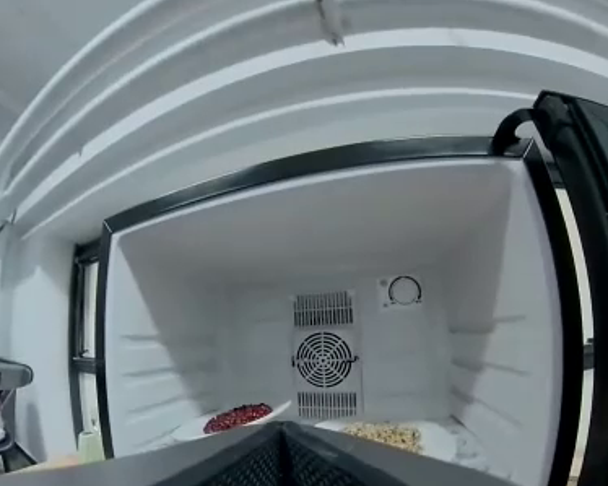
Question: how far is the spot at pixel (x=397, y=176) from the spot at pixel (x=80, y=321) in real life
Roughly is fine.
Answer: Roughly 203 cm

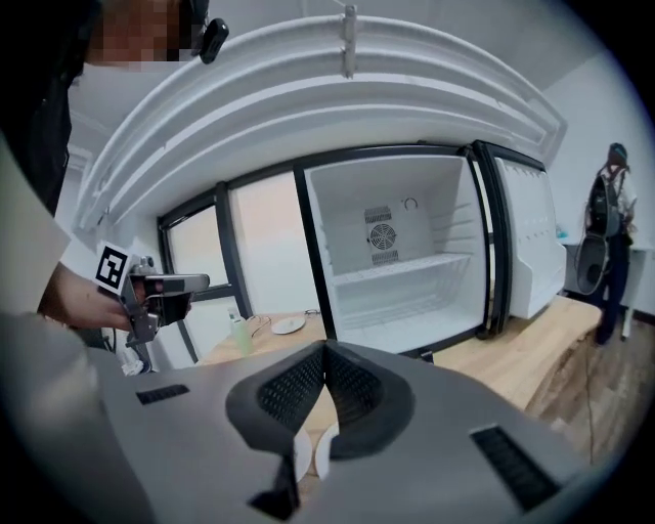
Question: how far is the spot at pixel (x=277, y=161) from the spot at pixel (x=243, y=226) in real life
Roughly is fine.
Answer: Roughly 58 cm

